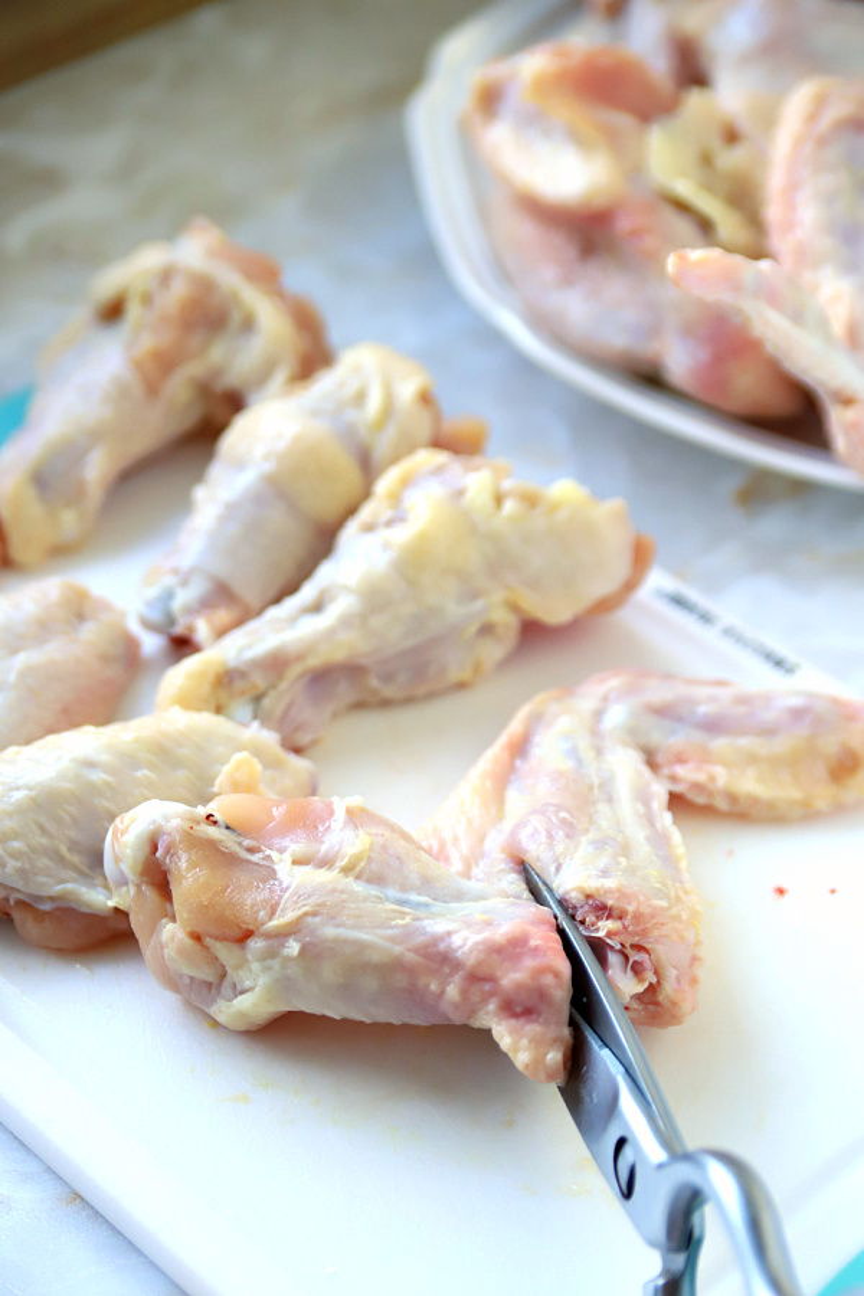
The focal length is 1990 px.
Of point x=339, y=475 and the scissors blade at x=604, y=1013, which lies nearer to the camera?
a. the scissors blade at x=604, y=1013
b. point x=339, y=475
a
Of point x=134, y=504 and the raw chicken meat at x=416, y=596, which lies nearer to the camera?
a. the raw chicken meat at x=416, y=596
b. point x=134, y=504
a
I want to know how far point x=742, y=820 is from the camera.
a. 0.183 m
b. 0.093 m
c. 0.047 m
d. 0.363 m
d
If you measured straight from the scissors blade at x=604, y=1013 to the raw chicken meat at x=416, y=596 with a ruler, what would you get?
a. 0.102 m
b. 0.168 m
a
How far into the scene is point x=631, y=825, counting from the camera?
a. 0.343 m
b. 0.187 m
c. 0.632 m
a
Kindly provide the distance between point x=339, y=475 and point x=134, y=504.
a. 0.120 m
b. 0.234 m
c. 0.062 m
c
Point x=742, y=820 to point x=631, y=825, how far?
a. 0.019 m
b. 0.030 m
b
